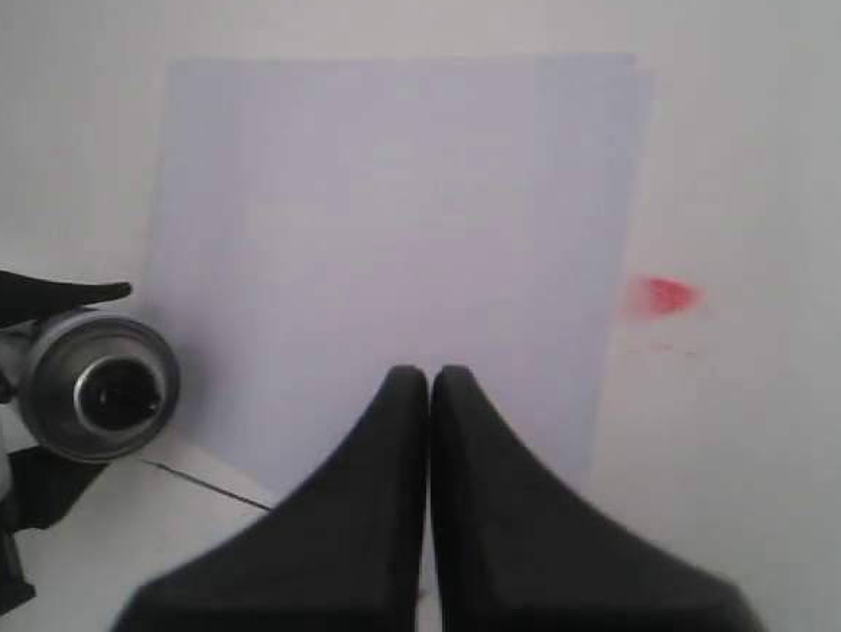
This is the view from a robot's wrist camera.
Input: Were the red stain exchanged with an item placed at the very middle of the picture, in which direction, left or right, would the red stain be carried?
Output: Left
Input: If the red stain is the target, which direction of camera turn would worsen the aim, left or right?
Output: Left
